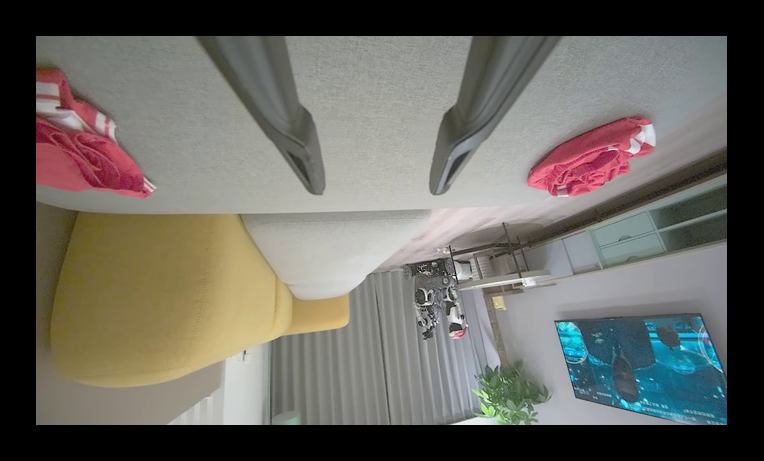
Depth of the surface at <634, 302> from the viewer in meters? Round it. approximately 2.0 m
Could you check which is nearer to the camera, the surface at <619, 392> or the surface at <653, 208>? the surface at <653, 208>
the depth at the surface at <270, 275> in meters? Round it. approximately 1.4 m
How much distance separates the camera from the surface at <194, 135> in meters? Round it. approximately 0.3 m
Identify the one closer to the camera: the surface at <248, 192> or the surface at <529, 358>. the surface at <248, 192>
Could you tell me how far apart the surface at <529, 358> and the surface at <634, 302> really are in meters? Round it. approximately 1.5 m
